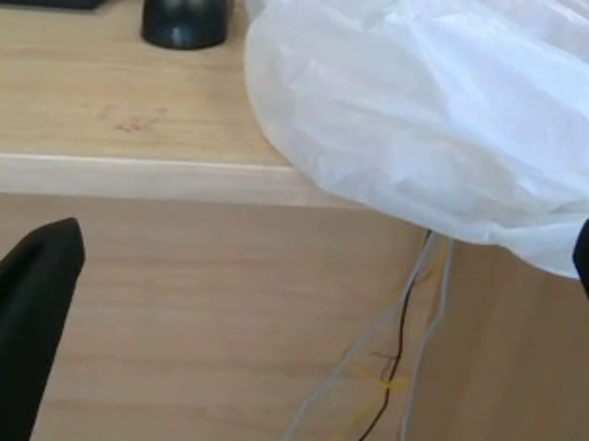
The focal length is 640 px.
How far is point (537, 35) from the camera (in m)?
0.206
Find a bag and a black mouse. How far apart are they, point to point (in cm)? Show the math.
Bag: pixel (496, 94), depth ≈ 20.3 cm
Black mouse: pixel (185, 18), depth ≈ 35.4 cm
Difference across the image ≈ 14.9 cm
Depth difference = 35.4 - 20.3 = 15.1 cm
Straight-line distance = √(difference across the image² + depth difference²) = √(14.9² + 15.1²) = 21.2 cm
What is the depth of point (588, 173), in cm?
20.4
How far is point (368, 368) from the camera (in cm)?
95.1
